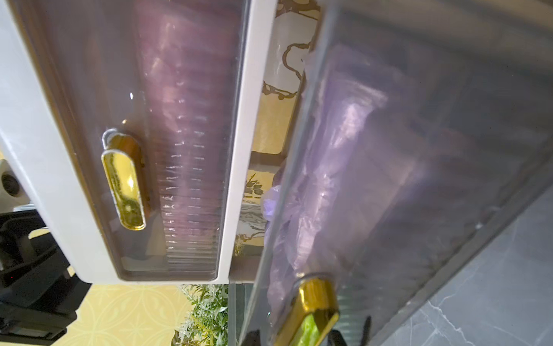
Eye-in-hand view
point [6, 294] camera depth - 15.8 centimeters
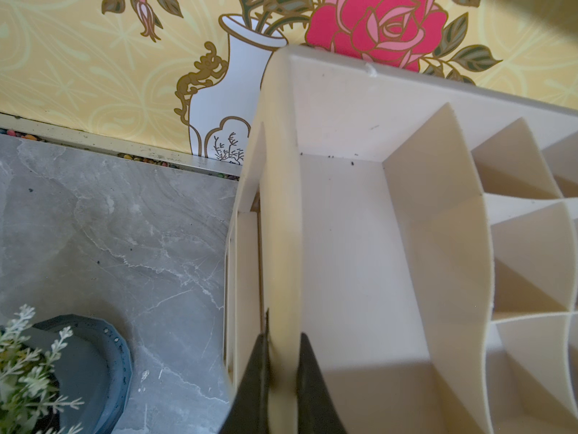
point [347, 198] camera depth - 19.5 centimeters
